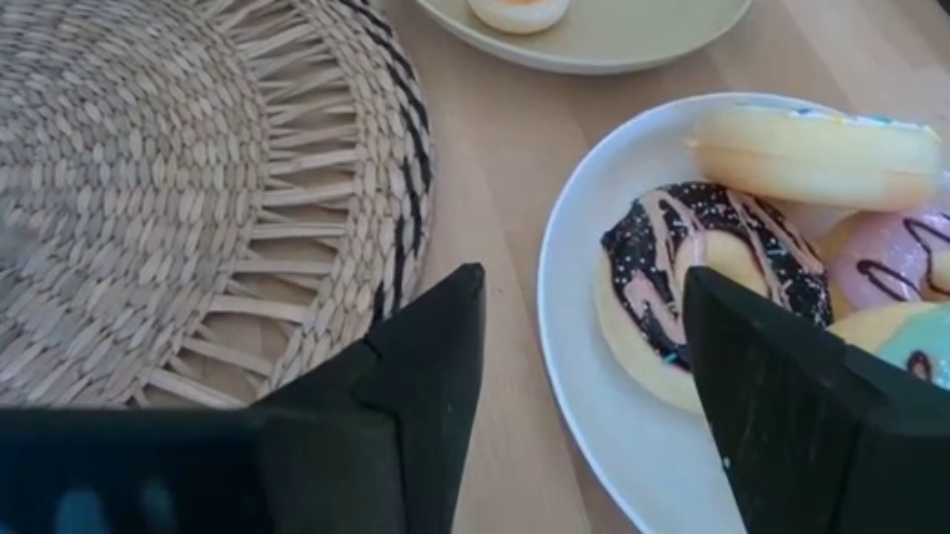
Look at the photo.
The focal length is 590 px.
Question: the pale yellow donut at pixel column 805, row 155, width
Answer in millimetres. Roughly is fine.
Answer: about 29 mm

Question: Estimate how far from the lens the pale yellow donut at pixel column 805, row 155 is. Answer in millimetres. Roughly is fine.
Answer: about 188 mm

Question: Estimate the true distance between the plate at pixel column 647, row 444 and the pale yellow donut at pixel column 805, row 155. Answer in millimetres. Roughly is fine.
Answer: about 106 mm

